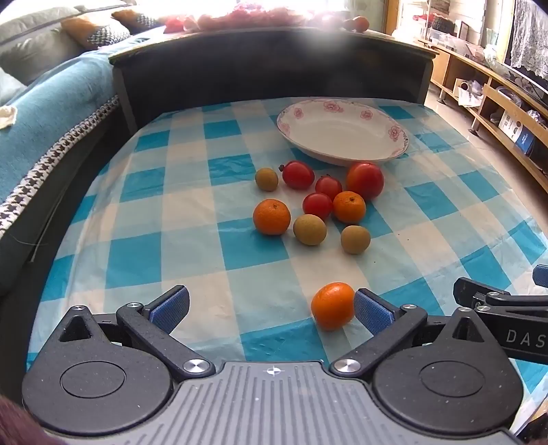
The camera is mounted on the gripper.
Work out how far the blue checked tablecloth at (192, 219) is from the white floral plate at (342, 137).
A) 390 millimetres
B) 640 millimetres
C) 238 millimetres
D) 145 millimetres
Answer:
C)
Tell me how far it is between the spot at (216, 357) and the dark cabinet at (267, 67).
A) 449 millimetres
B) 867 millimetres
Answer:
A)
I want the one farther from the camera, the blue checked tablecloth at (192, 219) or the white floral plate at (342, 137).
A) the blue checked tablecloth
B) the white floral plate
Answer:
B)
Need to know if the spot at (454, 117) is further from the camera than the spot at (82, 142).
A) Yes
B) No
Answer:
A)
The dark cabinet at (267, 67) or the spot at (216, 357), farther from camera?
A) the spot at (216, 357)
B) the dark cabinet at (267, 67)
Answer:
B)
